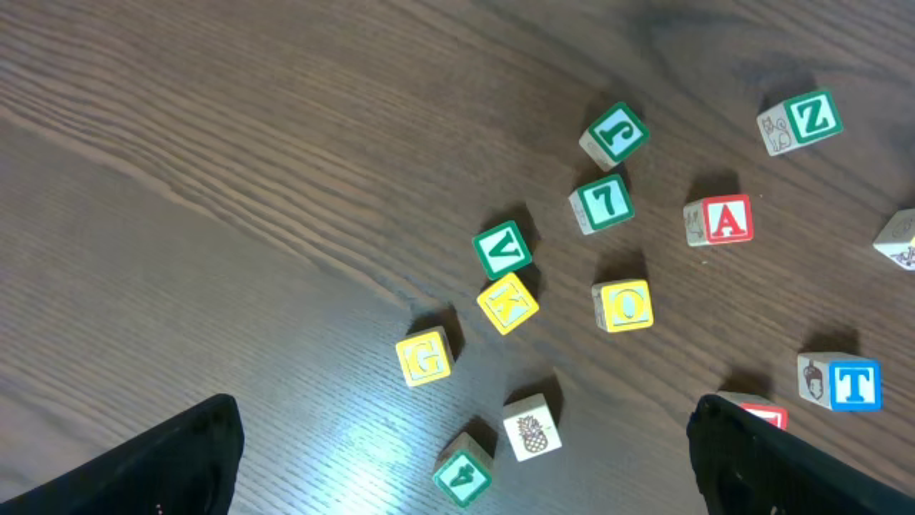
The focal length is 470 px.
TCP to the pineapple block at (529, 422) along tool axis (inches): 5.9
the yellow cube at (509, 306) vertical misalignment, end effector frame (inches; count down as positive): +3.5
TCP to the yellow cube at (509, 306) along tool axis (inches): 7.3
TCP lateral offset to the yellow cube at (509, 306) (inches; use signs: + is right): +1.2
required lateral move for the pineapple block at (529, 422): right
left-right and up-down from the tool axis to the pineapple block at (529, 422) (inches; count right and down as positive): [+1.8, +6.0]
